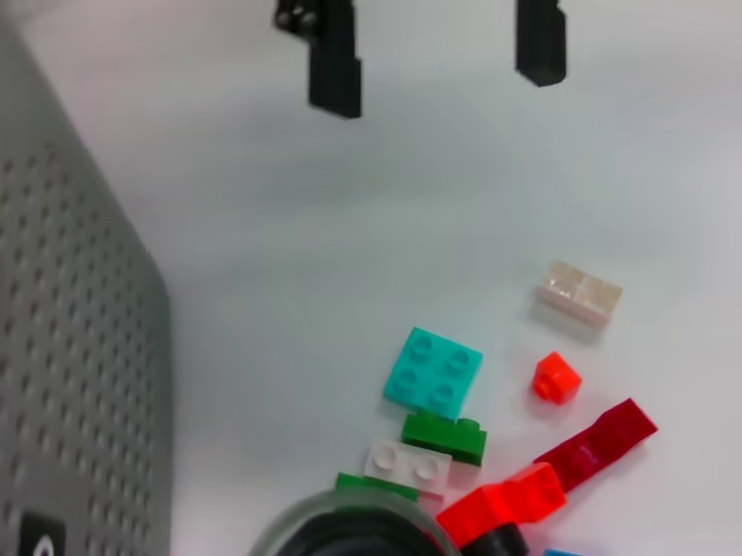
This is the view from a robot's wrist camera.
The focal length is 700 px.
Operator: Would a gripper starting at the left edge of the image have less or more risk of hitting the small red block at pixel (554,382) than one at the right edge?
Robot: less
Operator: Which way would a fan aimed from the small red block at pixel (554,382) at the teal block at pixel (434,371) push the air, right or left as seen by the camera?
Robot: left
